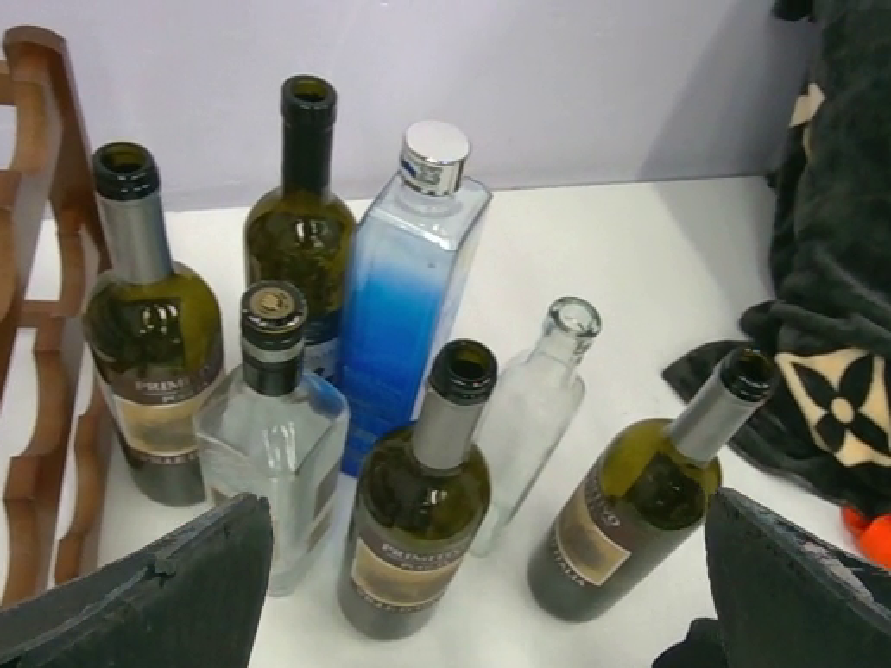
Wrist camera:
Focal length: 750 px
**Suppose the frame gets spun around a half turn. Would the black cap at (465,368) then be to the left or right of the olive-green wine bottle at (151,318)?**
left

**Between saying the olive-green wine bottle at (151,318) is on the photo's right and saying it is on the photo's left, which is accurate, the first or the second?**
the second

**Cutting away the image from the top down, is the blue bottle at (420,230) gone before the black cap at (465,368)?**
yes

